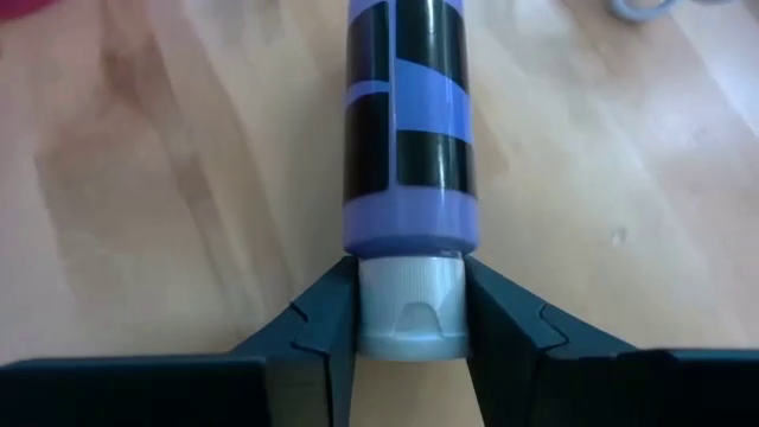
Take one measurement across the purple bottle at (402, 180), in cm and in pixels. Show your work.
Actual span ≈ 3.0 cm
Endpoints: (345, 180), (473, 180)
Apparent span = 473 - 345 = 128 px
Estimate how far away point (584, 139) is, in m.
0.125
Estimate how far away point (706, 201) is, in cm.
12.3
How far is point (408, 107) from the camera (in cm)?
8.7
